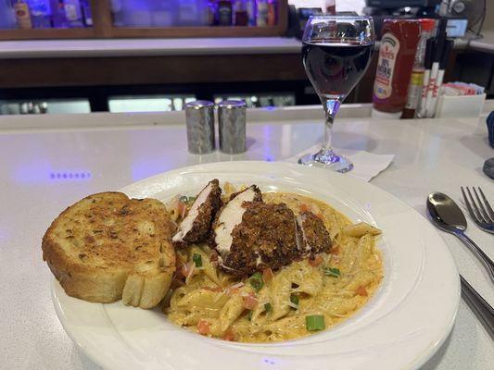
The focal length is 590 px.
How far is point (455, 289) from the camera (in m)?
0.424
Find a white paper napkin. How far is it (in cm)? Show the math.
Position in the image: (359, 161)
Endpoints: (285, 159), (387, 166)
Size in the image = √((387 − 285)² + (166 − 159)²) = 102 px
Physical size ≈ 11.6 cm
Depth = focal length × physical size ÷ size in the image = 590 × 11.6 ÷ 102 = 67.1 cm
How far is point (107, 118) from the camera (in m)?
0.797
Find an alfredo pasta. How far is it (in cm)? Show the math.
Position in the image: (281, 288)
Endpoints: (166, 312), (381, 258)
Size in the image = √((381 − 166)² + (312 − 258)²) = 222 px
Physical size ≈ 17.5 cm
Depth = focal length × physical size ÷ size in the image = 590 × 17.5 ÷ 222 = 46.5 cm
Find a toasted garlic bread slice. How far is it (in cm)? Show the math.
Position in the image: (112, 250)
Endpoints: (43, 240), (174, 258)
Size in the image = √((174 − 43)² + (258 − 240)²) = 132 px
Physical size ≈ 10.2 cm
Depth = focal length × physical size ÷ size in the image = 590 × 10.2 ÷ 132 = 45.6 cm
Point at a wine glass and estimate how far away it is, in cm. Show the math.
Position in the image: (335, 71)
Endpoints: (324, 167), (341, 16)
Size in the image = √((341 − 324)² + (167 − 16)²) = 152 px
Physical size ≈ 16.0 cm
Depth = focal length × physical size ÷ size in the image = 590 × 16.0 ÷ 152 = 62.1 cm
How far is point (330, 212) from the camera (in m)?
0.542
